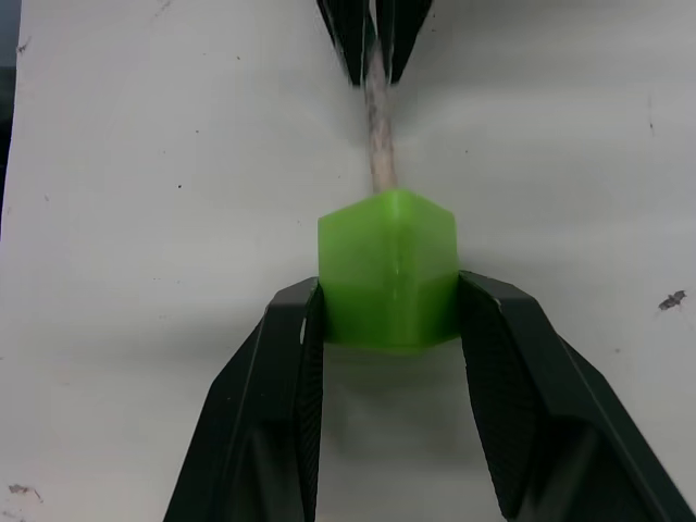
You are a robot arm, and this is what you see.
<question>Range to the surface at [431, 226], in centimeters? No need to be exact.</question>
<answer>9cm</answer>
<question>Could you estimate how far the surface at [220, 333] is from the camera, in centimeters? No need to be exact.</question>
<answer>10cm</answer>
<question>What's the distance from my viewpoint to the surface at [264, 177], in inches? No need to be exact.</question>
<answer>4in</answer>
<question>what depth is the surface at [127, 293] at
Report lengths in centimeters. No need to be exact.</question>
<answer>10cm</answer>
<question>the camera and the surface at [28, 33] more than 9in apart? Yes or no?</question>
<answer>no</answer>
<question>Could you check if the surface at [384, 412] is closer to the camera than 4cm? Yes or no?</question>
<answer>no</answer>
